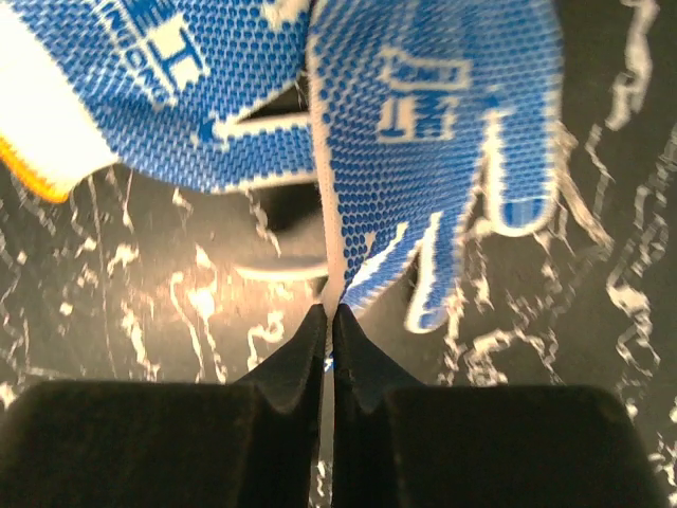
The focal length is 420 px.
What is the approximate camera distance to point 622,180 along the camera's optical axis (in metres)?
0.204

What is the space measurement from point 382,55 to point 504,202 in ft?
0.312

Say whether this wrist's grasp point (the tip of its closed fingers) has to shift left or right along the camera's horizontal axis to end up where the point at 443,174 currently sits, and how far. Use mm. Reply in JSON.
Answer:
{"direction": "right", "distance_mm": 49}

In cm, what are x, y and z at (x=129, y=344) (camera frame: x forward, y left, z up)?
(25.0, 12.7, -5.2)

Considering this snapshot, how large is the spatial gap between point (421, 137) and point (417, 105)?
1.3 centimetres

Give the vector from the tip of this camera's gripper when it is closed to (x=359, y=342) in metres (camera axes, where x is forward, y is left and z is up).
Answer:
(-0.047, -0.007, -0.001)

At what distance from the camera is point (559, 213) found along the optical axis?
0.212 metres

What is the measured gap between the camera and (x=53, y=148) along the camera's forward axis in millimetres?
184

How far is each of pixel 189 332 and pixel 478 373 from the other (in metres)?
0.181

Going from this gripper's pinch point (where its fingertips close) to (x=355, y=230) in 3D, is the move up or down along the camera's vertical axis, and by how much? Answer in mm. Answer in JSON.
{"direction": "up", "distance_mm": 30}

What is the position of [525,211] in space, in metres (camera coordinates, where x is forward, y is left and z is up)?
(0.207, -0.093, 0.024)

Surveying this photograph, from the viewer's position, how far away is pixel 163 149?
0.183 metres

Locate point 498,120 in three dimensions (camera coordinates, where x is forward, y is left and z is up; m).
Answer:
(0.182, -0.070, 0.061)

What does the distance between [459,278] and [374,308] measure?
1.97 inches

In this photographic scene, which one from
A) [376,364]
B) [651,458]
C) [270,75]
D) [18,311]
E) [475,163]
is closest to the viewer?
[376,364]

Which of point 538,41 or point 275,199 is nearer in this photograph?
point 538,41

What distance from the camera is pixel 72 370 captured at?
0.260 m

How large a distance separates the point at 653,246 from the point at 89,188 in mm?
295

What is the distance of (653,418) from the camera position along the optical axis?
0.288 m

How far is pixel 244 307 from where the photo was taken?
0.238 m

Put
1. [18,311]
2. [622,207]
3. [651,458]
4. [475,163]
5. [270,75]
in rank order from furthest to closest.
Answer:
[651,458], [18,311], [622,207], [475,163], [270,75]

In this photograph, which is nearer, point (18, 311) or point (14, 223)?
point (14, 223)

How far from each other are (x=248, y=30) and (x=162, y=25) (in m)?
0.035

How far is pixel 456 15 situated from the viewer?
16.2 cm

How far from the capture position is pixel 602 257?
0.738 feet

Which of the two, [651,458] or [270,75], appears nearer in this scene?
[270,75]

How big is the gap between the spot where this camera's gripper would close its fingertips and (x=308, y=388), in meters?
0.076
